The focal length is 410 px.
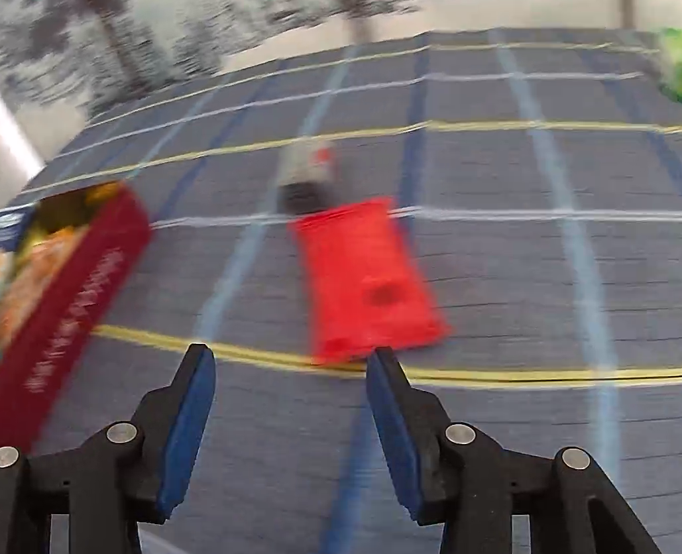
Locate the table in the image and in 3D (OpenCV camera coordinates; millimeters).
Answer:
[618,429], at (120, 66, 136)

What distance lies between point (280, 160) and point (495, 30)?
1.283ft

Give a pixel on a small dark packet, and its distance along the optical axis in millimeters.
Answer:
(305,177), 264 millimeters

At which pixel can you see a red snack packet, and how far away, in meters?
(363,277), 0.211 meters

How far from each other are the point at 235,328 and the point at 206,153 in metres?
0.25

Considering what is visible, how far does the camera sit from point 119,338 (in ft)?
0.79

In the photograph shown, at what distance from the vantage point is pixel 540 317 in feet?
0.60

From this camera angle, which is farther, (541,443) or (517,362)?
(517,362)

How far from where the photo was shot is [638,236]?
196mm

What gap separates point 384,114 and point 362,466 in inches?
12.03

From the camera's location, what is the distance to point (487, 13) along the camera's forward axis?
0.55 metres

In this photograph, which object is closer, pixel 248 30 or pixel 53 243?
pixel 53 243

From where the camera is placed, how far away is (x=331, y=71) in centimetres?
47.4

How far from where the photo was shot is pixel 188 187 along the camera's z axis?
353mm

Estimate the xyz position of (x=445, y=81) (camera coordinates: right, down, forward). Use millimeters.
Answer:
(114, -198, 379)

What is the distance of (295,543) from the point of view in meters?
0.14

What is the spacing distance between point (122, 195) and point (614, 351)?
328 mm

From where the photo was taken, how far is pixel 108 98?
0.77 meters

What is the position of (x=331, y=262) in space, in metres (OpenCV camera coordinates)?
(-0.005, -0.008, 0.226)

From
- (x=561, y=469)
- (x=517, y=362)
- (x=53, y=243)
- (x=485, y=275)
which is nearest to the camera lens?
(x=561, y=469)
